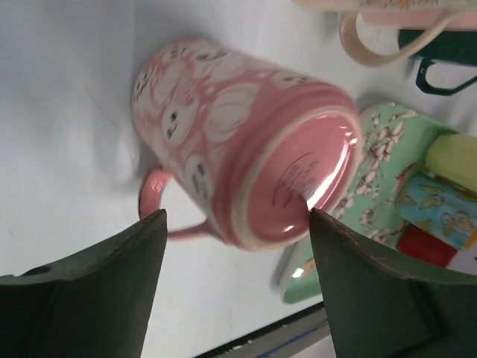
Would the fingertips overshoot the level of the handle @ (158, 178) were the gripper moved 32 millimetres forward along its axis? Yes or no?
no
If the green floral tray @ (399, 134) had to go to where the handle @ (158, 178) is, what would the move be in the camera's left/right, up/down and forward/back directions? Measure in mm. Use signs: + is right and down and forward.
-281, +62, -183
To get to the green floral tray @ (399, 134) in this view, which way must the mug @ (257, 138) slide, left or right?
right
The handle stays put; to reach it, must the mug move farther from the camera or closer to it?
farther
